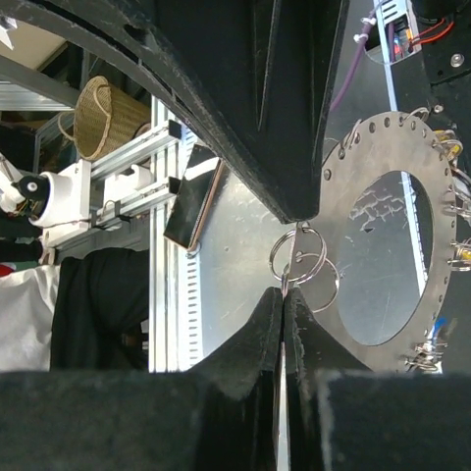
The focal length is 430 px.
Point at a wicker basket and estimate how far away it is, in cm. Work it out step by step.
Location: (110, 117)
Edge pixels: (76, 146), (125, 94)
Apparent size = √((125 - 76)² + (146 - 94)²) = 71 px
True size ≈ 34.8 cm
Depth = focal length × true size / apparent size = 430 × 34.8 / 71 = 210.8 cm
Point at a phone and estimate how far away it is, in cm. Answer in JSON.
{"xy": [203, 174], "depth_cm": 67.3}
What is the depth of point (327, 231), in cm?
17.8
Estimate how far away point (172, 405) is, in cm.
3.1
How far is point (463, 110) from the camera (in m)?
0.455
